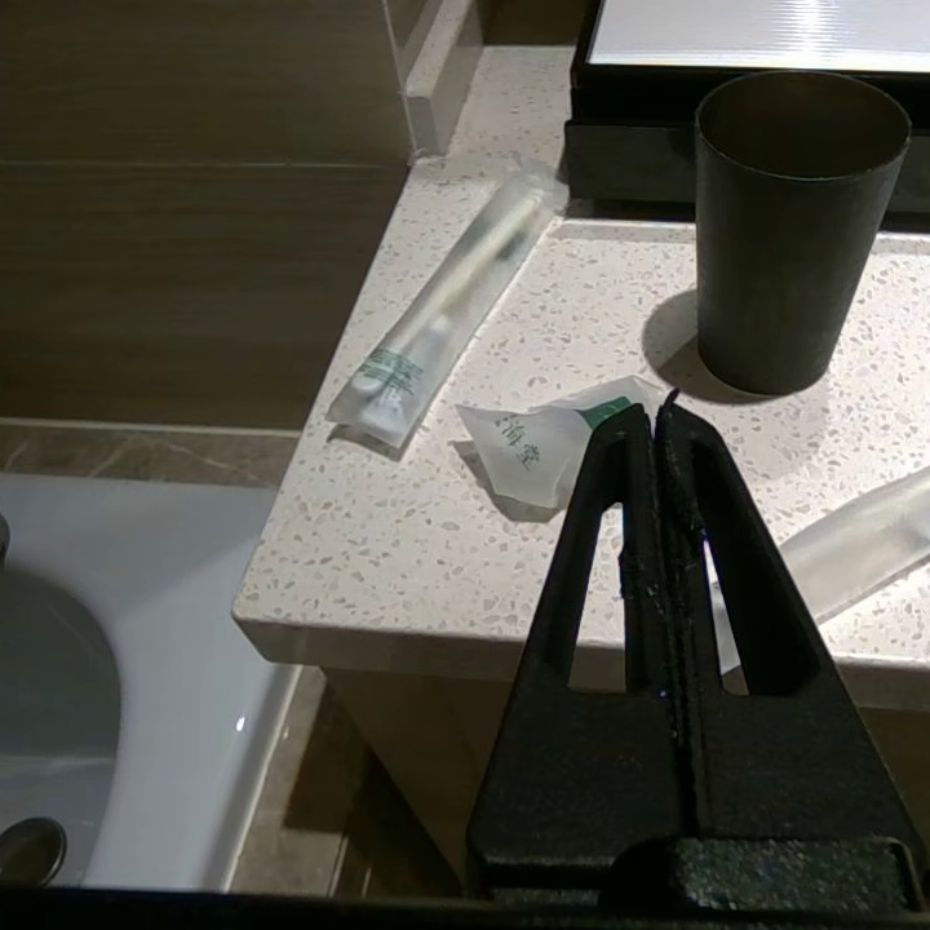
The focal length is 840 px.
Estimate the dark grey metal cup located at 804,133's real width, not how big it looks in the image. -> Approximately 65 millimeters.
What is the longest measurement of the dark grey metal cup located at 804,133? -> Approximately 124 millimeters.
